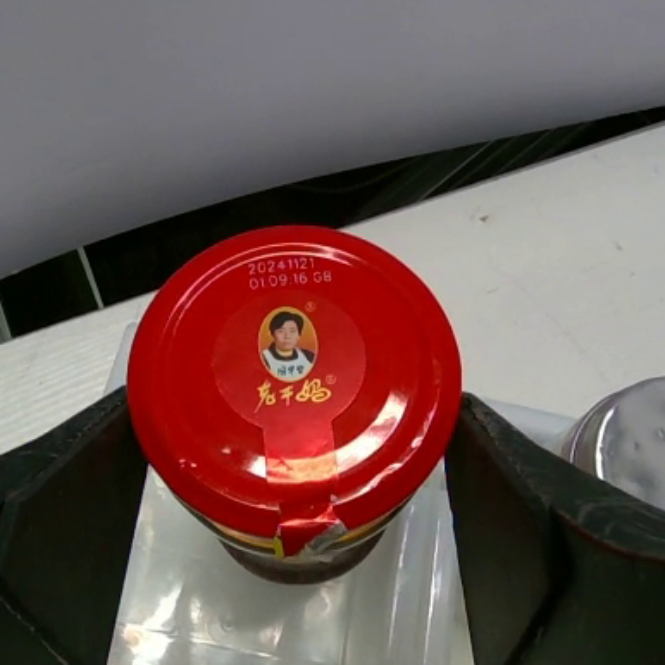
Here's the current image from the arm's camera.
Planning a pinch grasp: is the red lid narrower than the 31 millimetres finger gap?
no
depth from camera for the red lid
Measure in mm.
121 millimetres
